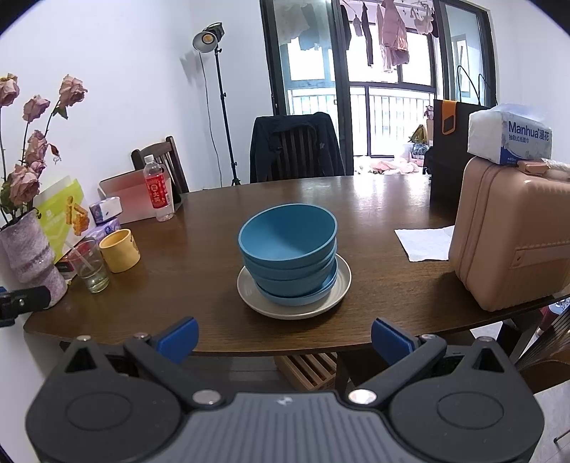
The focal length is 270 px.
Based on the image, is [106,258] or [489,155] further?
[106,258]

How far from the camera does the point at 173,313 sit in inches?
17.91

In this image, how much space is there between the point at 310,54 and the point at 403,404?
3.715 meters

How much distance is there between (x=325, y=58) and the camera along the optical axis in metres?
2.653

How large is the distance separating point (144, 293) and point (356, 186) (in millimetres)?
765

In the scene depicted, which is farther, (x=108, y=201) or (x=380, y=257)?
(x=108, y=201)

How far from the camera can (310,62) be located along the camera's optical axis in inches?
107.13

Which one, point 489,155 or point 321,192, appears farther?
point 321,192

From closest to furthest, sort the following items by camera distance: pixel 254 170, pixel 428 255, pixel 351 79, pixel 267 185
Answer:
pixel 428 255, pixel 267 185, pixel 254 170, pixel 351 79

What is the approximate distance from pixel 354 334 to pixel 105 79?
1315 mm

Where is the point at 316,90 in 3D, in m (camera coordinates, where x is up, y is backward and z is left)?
(2.021, -2.735, -0.376)

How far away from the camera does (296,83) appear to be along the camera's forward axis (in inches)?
112.21

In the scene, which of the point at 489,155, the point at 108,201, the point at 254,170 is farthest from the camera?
the point at 254,170

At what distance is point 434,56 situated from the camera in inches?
110.05

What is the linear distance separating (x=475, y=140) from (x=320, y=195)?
0.585 meters

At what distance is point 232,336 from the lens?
403 millimetres

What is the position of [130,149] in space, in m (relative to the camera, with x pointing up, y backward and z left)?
(0.516, -1.031, 0.737)

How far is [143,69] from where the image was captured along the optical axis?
102.8 cm

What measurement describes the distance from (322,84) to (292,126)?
6.523 feet

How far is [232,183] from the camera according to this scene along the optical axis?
6.986 ft

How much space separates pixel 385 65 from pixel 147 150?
3.195 meters

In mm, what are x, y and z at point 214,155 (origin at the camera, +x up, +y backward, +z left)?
(914, -2191, 628)

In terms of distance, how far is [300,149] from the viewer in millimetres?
1559
